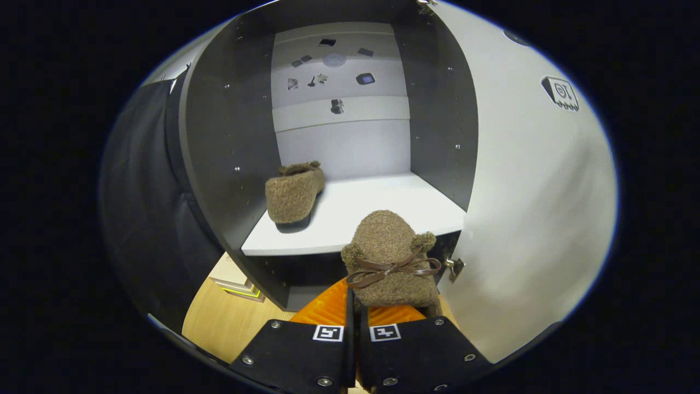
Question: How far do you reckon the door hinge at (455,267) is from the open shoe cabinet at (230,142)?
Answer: 40.0 centimeters

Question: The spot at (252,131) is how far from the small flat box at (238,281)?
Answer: 39.8 centimeters

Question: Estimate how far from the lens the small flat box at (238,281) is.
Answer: 33.7 centimeters

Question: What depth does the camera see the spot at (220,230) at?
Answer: 16.8 centimeters

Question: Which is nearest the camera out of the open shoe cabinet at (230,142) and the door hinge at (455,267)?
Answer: The open shoe cabinet

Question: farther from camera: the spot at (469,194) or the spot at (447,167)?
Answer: The spot at (447,167)

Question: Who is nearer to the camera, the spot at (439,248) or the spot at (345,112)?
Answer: The spot at (439,248)

